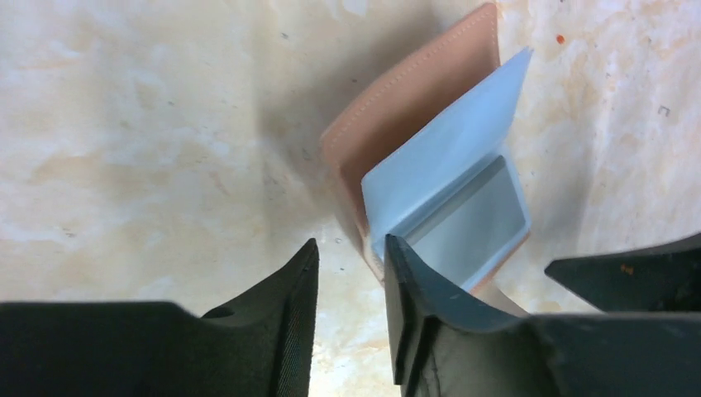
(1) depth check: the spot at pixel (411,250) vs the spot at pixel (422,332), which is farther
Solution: spot at pixel (411,250)
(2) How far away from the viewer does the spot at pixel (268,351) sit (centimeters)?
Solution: 6.5
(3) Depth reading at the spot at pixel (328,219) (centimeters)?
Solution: 17.4
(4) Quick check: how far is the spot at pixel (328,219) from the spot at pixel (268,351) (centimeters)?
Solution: 11.0
